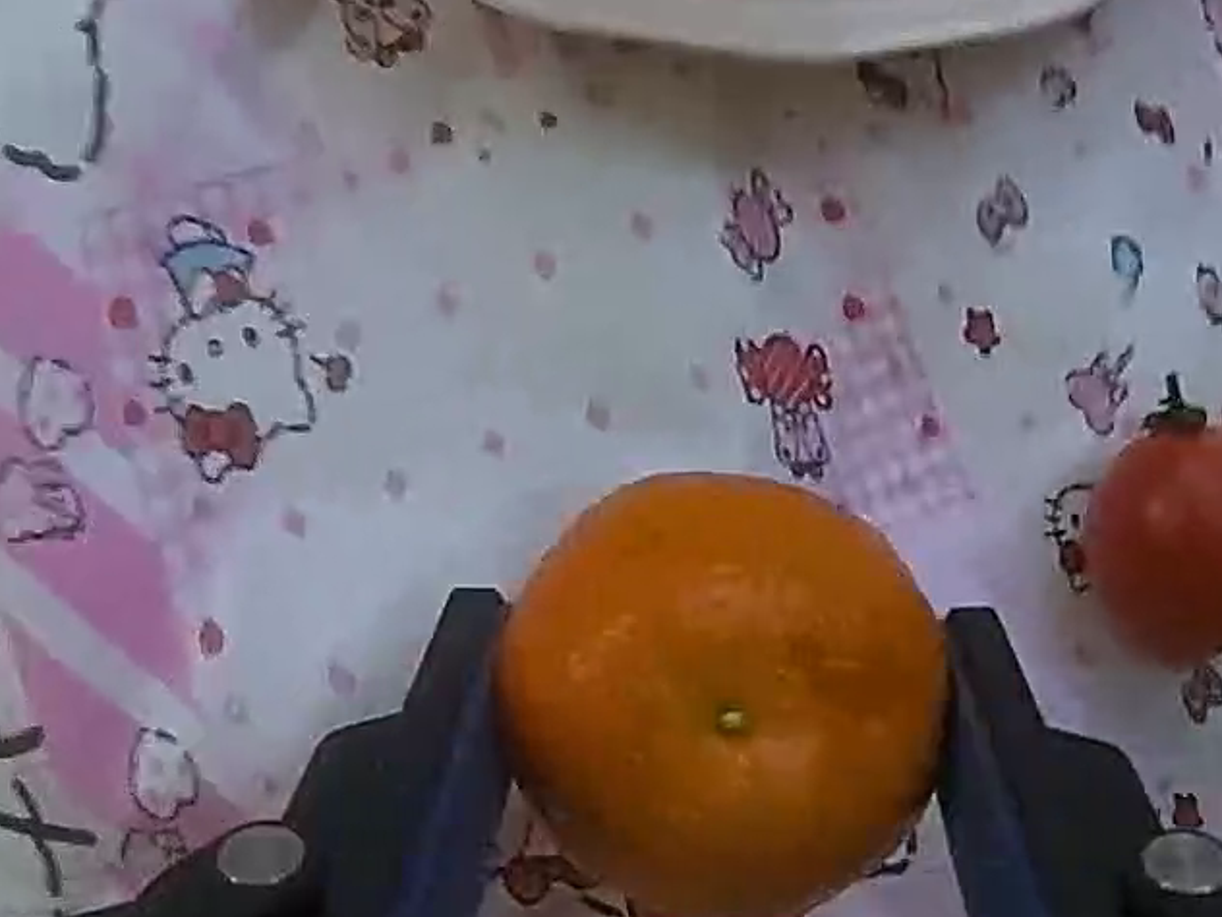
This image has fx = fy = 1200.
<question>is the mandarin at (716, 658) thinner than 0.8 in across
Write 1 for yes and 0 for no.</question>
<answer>0</answer>
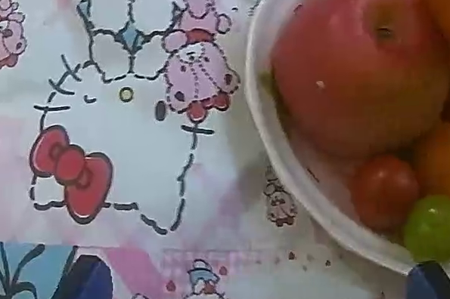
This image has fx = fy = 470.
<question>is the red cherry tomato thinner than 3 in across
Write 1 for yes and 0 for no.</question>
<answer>1</answer>
